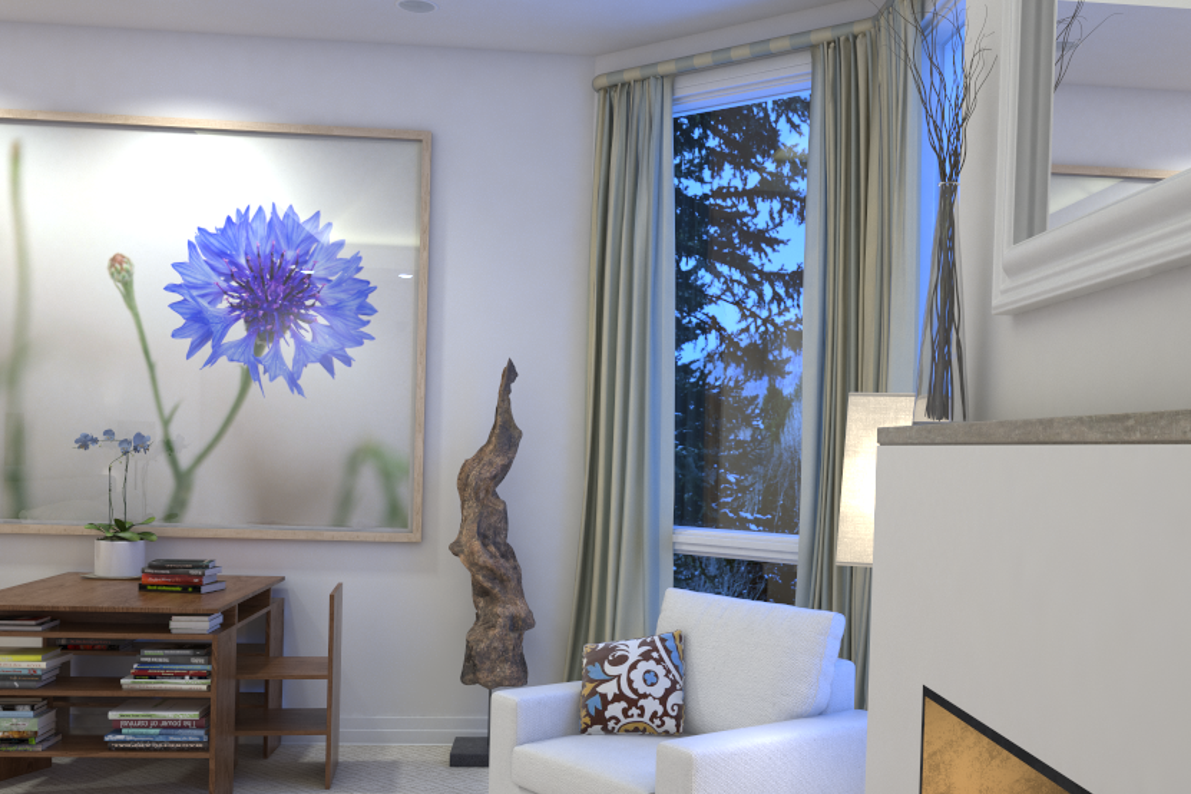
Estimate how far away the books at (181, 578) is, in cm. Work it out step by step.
Edges: (141, 580), (218, 576)
Actual size: about 24.3 cm
Apparent size = sqrt((218 - 141)^2 + (580 - 576)^2) = 77 px
Focal length: about 1270 px
Distance = focal length * actual size / apparent size = 1270 * 24.3 / 77 = 400.8 cm
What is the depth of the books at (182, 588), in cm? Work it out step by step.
Edges: (139, 589), (225, 586)
Actual size: about 27.4 cm
Apparent size = sqrt((225 - 139)^2 + (589 - 586)^2) = 86 px
Distance = focal length * actual size / apparent size = 1270 * 27.4 / 86 = 404.6 cm
